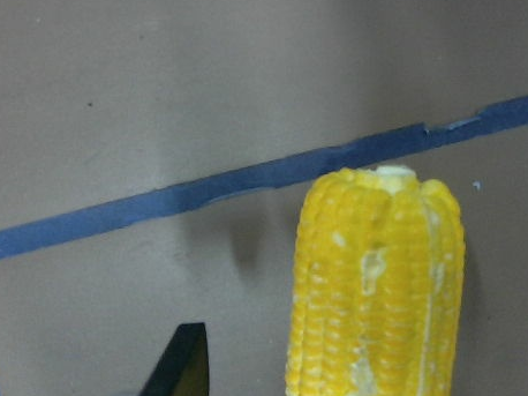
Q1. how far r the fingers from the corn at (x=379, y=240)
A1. 1.4 inches

